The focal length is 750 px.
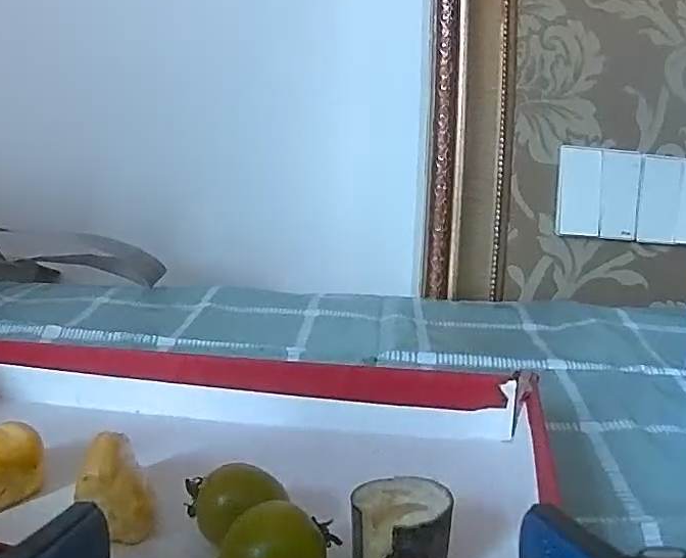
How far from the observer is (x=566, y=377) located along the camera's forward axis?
494mm

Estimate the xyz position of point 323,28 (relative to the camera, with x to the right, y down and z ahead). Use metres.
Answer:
(-0.020, -0.277, 0.812)

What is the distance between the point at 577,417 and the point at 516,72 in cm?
41.4

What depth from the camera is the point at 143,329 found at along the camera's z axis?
0.56 metres

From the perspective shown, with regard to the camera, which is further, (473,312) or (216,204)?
(216,204)

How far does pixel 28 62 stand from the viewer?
82.6cm

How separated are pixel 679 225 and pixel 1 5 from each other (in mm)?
811

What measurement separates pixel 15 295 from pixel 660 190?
2.103ft

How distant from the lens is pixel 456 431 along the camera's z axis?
1.240 feet

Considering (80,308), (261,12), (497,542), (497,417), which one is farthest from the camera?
(261,12)

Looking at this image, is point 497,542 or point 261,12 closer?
point 497,542

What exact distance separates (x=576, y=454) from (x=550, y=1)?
0.50 meters

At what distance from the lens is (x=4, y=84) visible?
83.1 cm

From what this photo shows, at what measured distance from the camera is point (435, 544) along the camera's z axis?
0.806 feet

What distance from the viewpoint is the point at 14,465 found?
0.956 feet

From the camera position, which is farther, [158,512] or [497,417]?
[497,417]

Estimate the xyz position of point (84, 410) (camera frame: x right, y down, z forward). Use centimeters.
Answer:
(-14.3, 7.2, 40.1)

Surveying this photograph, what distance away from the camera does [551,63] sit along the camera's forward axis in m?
0.72

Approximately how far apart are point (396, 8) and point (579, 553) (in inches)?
30.58

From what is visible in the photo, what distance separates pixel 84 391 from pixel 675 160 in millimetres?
619

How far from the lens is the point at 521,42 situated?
2.361ft

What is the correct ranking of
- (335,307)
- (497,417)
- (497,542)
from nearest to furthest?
1. (497,542)
2. (497,417)
3. (335,307)

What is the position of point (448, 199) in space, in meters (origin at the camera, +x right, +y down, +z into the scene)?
(0.103, -0.078, 0.741)
